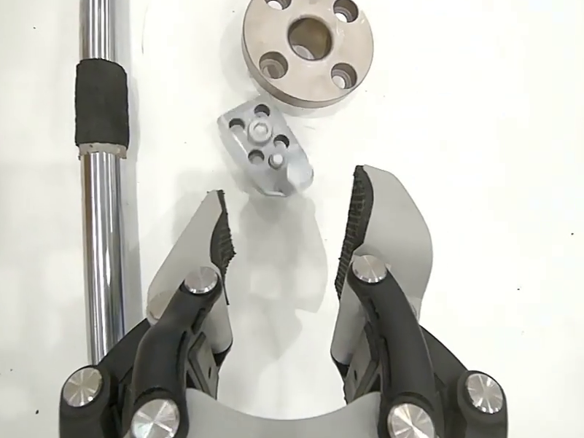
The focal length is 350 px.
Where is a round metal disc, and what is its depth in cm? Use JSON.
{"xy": [308, 43], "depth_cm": 15.2}
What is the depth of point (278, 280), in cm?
15.6
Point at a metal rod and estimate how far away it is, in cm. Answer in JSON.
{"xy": [99, 222], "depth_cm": 13.3}
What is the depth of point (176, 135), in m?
0.15
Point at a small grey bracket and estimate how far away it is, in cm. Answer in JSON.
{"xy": [264, 149], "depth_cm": 15.3}
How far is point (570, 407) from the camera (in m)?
0.18
